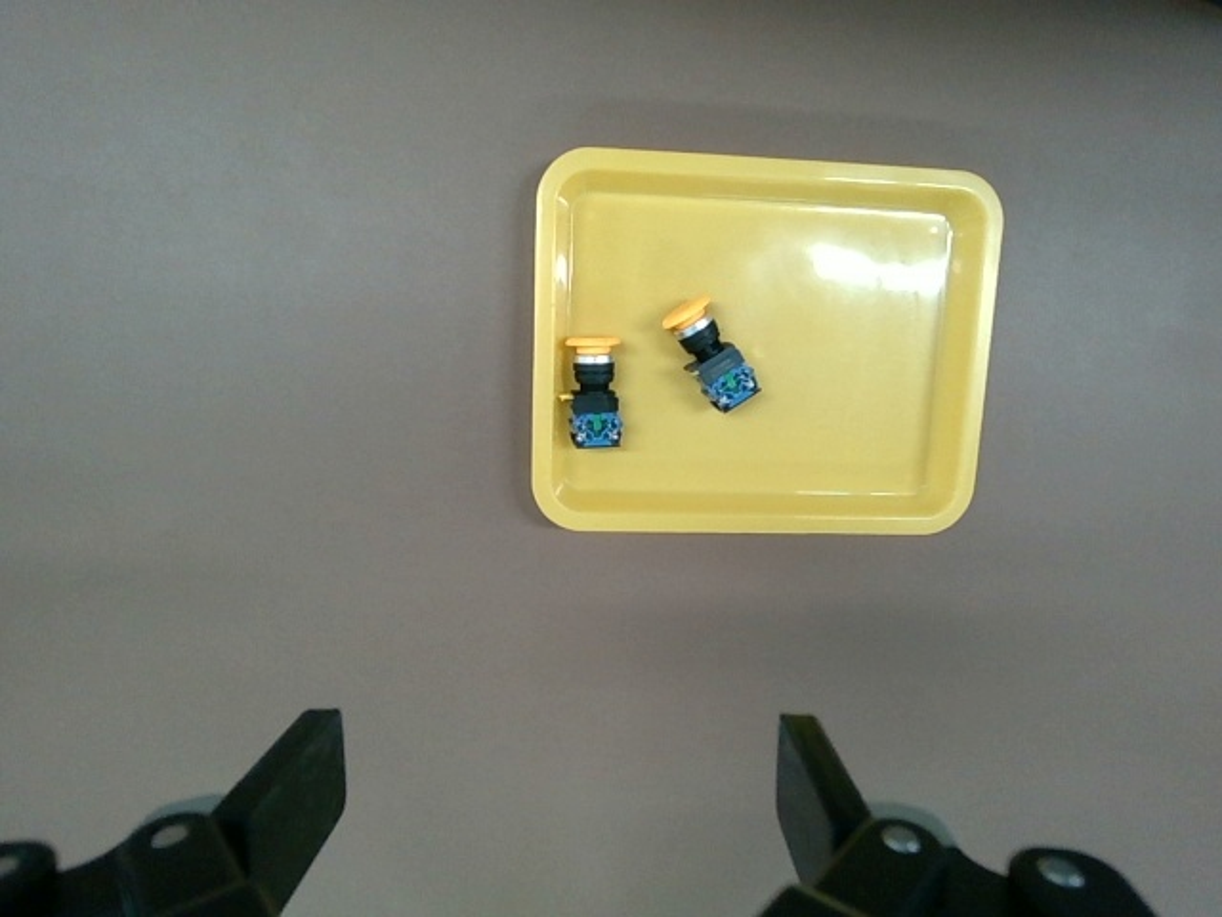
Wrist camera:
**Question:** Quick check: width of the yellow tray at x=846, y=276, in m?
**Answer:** 0.335 m

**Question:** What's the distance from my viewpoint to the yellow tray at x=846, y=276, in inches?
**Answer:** 21.7 in

